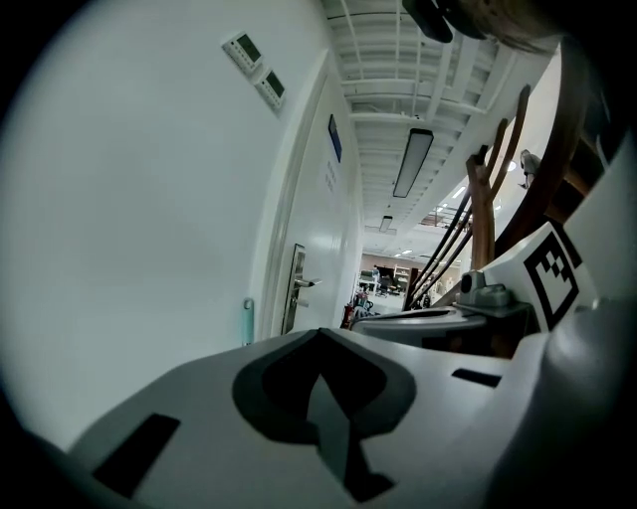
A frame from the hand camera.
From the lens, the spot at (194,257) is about 187mm away.
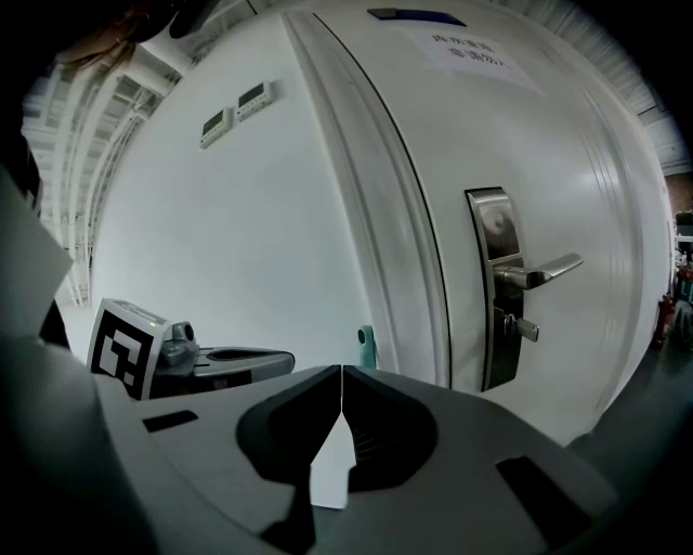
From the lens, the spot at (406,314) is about 202mm away.
